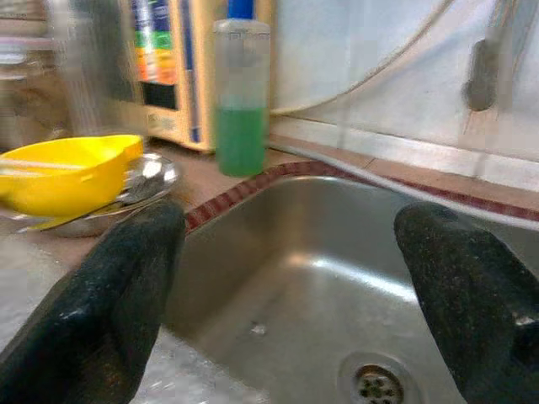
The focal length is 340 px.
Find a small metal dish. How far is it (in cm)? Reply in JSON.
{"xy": [93, 225], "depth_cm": 27.8}
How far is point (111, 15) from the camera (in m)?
0.391
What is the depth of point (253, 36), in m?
0.346
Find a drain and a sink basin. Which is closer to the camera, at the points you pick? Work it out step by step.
Drain: pixel (379, 386), depth: about 34.9 cm
Sink basin: pixel (292, 294), depth: about 45.1 cm
Compare the depths: 34.9 < 45.1
Answer: drain
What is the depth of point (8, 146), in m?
0.442
